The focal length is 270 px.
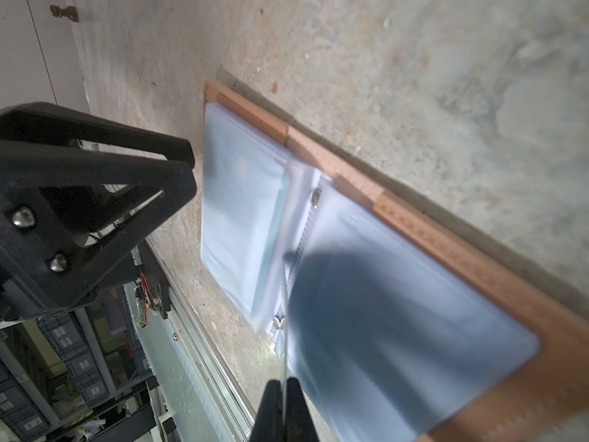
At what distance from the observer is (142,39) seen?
0.201 m

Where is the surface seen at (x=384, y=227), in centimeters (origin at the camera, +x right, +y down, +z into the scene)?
(2.6, 0.2, 7.9)

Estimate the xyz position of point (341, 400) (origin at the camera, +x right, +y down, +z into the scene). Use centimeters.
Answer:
(1.9, 6.7, 10.3)

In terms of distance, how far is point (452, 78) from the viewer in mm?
65

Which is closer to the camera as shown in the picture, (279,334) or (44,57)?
(279,334)

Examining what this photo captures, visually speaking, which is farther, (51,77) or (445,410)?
(51,77)

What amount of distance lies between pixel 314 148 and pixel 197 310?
22.2cm

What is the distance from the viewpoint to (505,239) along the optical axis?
0.208 ft

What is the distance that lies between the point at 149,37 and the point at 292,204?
17.6cm

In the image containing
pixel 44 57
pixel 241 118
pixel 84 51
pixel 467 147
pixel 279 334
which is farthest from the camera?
pixel 44 57

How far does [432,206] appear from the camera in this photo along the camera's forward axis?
7.3cm

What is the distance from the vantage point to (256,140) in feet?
0.362

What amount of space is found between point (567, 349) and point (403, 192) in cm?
4.6

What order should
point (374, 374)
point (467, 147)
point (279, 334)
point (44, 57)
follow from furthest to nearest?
point (44, 57), point (279, 334), point (374, 374), point (467, 147)

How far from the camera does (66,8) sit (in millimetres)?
351

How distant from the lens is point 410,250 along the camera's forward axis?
0.245 ft

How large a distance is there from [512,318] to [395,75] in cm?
6.1

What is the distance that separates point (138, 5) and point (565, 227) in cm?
25.5

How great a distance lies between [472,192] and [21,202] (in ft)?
0.474

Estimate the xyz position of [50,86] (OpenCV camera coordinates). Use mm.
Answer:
(-433, -224, 465)

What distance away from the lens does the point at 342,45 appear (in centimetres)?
8.3

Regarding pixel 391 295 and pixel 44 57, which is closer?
pixel 391 295

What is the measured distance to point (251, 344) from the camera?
0.179m
